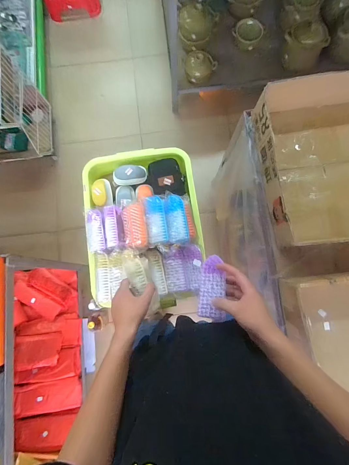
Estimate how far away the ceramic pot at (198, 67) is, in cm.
146.7
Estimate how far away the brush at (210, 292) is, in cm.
52.4
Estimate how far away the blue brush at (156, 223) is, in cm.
68.6
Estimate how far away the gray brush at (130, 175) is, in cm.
80.7
